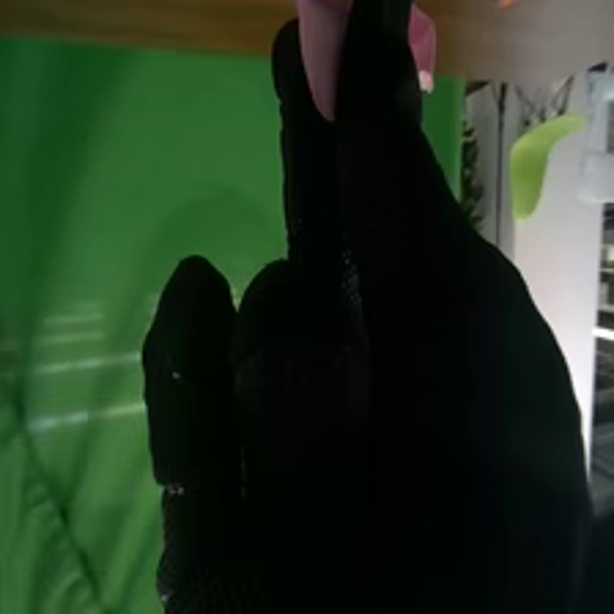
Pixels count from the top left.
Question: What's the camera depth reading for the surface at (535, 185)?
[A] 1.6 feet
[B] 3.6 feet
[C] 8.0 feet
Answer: [C]

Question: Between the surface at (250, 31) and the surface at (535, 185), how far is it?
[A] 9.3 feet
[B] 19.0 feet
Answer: [A]

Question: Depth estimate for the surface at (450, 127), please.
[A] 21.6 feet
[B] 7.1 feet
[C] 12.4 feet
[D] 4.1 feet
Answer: [D]

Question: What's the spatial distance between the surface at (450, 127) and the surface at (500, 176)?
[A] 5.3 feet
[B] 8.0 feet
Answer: [A]

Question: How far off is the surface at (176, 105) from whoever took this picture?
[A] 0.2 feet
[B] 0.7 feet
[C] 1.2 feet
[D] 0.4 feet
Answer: [C]

